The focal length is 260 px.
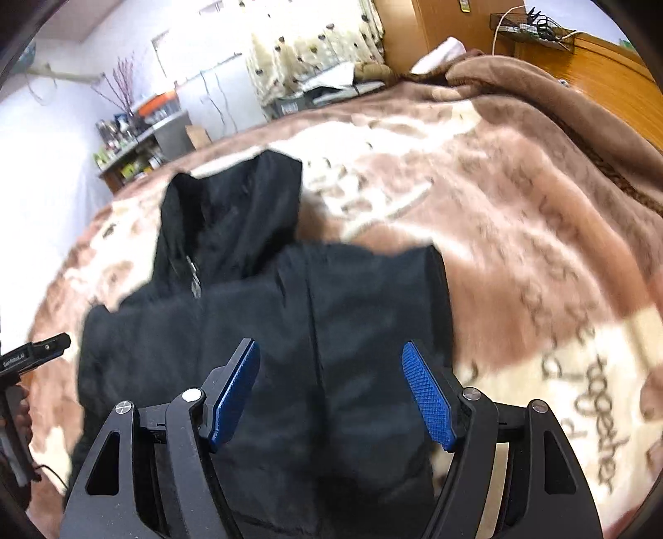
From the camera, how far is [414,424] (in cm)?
13.5

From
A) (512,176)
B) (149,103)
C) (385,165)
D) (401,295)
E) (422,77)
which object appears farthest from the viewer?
(149,103)

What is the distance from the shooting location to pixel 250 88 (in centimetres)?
133.6

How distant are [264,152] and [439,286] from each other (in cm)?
26.0

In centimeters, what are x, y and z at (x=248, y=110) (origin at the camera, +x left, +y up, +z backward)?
(58.2, 120.2, -146.6)

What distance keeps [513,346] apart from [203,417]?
0.747 feet

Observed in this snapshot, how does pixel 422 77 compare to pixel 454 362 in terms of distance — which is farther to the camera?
pixel 422 77

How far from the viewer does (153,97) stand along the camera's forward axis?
111.6cm

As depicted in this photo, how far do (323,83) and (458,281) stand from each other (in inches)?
58.38

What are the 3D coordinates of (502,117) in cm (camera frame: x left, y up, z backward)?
(-32.5, 30.3, -32.1)

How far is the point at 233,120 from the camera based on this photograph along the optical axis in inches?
59.53

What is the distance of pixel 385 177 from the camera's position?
39.6 centimetres

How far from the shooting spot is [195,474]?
0.04 m

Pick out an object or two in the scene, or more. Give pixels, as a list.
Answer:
- wooden headboard [600, 57]
- spotted curtain [311, 45]

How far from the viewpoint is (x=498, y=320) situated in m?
0.19

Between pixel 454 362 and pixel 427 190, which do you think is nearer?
pixel 454 362

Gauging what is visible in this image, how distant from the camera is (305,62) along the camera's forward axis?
3.948 ft

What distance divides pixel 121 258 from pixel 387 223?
65.4cm
